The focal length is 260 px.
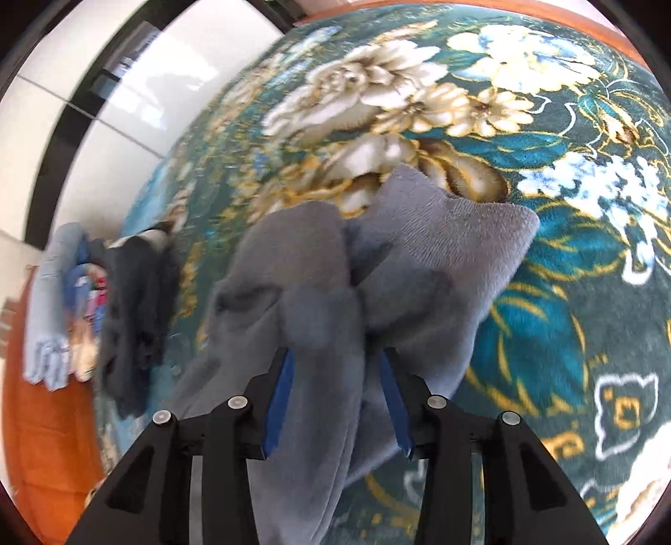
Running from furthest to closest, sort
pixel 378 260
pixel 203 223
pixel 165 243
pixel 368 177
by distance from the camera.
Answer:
pixel 165 243 → pixel 203 223 → pixel 368 177 → pixel 378 260

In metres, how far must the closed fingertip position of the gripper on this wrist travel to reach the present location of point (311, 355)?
0.014

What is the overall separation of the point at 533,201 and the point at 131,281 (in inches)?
17.20

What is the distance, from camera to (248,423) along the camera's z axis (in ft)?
0.227

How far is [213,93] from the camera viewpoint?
1.014 metres

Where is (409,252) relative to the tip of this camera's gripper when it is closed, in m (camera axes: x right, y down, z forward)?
(0.039, -0.056, 0.006)

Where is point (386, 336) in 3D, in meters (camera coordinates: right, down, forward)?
(0.027, 0.025, 0.131)

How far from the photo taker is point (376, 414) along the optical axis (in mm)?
120

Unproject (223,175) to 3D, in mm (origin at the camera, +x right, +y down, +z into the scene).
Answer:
(-180, -183, 362)

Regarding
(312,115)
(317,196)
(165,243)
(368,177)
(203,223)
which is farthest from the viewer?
(165,243)

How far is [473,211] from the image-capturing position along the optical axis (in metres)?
0.124

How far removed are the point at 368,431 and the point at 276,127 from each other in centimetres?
38.1

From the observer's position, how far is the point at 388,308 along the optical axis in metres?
0.132

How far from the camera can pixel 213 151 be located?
0.455 m

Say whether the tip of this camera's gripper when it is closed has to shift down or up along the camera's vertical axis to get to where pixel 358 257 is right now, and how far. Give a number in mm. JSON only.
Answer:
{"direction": "up", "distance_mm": 55}

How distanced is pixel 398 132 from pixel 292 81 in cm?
33.3

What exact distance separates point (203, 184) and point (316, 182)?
0.311m

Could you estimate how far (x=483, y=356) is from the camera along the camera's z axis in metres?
0.112

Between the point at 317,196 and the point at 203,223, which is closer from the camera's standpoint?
the point at 317,196

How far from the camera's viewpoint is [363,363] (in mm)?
128

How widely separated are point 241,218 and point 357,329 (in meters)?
0.218

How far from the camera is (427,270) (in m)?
0.127

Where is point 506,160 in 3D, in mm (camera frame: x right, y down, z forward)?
(117, -87, 131)

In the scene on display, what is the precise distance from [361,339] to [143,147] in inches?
65.59

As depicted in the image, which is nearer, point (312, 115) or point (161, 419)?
point (161, 419)

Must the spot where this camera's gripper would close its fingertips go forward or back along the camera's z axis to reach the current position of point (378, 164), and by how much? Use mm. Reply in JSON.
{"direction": "forward", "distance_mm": 62}
